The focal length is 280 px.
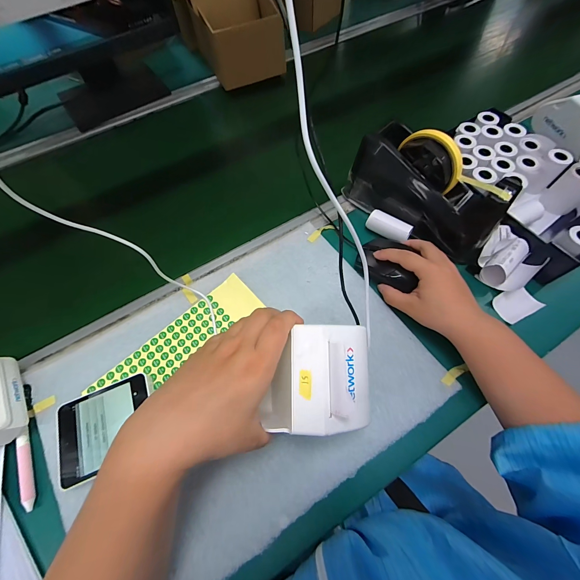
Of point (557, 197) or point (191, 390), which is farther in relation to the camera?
point (557, 197)

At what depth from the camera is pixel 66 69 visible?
0.532m

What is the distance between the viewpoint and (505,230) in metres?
0.363

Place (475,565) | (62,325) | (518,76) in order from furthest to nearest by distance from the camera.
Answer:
(518,76)
(62,325)
(475,565)

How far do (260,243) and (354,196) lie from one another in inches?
6.50

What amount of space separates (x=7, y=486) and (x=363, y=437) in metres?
0.366

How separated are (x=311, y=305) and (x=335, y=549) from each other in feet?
0.773

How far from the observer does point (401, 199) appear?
40.5cm

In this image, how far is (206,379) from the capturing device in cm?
20.1

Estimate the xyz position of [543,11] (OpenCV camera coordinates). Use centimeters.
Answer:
(85.2, -93.6, 93.9)

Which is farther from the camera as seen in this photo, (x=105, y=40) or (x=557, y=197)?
(x=105, y=40)

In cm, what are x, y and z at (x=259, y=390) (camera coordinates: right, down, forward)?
(-2.3, 7.5, 20.9)

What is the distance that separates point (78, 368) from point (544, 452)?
1.647 ft

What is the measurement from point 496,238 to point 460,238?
0.160ft

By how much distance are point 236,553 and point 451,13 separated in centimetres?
139.7

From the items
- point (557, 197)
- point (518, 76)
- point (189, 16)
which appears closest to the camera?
point (557, 197)

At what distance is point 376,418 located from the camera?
0.304m

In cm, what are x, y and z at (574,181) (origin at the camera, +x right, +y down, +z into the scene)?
(39.4, -15.0, 38.6)

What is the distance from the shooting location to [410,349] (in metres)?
0.335

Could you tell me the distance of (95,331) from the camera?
36.8 cm

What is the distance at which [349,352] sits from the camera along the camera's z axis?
0.242 metres

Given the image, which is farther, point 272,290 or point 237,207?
point 237,207

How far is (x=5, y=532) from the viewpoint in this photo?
266 millimetres
